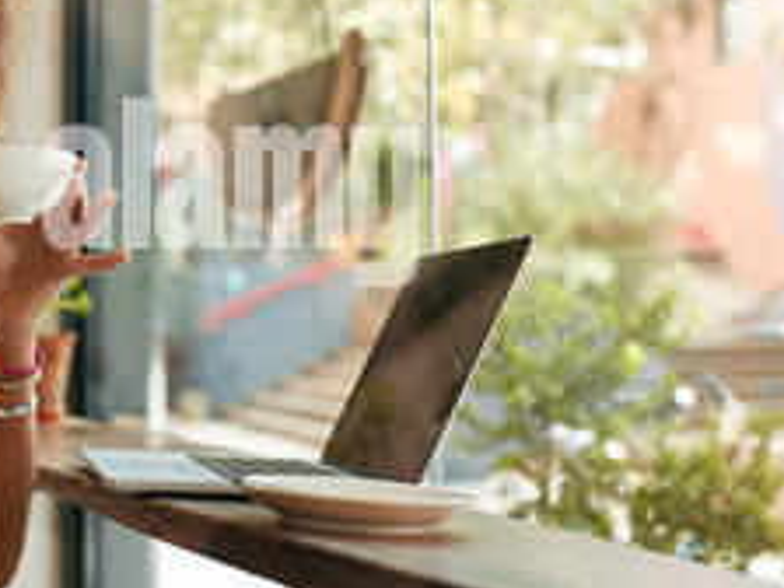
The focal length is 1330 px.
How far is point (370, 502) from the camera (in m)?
0.936
